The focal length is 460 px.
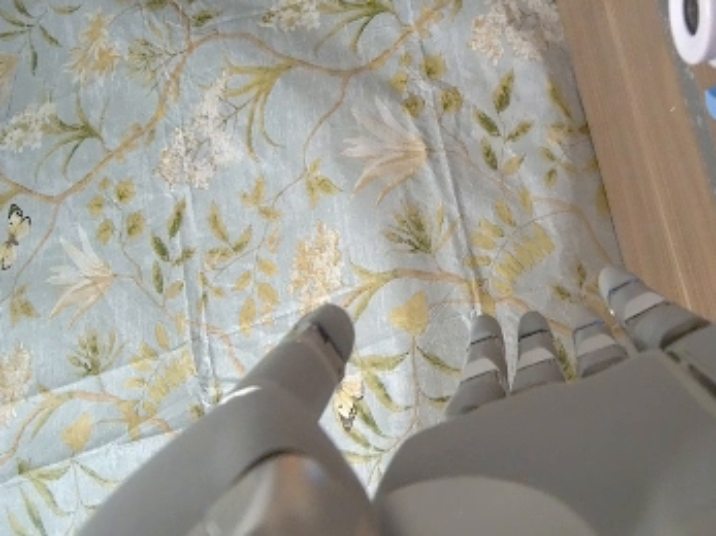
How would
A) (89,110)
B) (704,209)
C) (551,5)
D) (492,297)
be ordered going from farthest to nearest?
(89,110), (551,5), (492,297), (704,209)

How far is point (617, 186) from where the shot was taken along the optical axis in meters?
0.399

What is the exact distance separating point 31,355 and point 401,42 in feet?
1.919

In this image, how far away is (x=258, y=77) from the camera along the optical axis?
62.6 cm

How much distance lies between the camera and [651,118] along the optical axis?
28.4 centimetres

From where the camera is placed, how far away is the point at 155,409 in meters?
0.600

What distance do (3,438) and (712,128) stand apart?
0.807 metres

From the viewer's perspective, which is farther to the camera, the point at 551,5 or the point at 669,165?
the point at 551,5

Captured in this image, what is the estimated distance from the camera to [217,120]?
0.643m

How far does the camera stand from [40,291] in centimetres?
71.0

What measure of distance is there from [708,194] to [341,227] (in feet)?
1.222

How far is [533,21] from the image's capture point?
0.507m

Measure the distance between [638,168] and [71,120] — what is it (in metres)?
0.752

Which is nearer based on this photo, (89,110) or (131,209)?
(131,209)

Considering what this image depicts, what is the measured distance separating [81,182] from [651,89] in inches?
28.09

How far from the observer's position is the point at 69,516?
24.25 inches

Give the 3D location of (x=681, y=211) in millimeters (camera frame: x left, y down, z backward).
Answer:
(-213, -35, -263)

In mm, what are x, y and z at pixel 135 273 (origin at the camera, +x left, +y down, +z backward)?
(264, 7, -657)

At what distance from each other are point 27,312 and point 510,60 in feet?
2.213

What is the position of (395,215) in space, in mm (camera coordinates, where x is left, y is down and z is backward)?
(-44, -53, -505)

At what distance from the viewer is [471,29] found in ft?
1.748

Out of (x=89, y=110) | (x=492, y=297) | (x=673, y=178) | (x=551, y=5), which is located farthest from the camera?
(x=89, y=110)
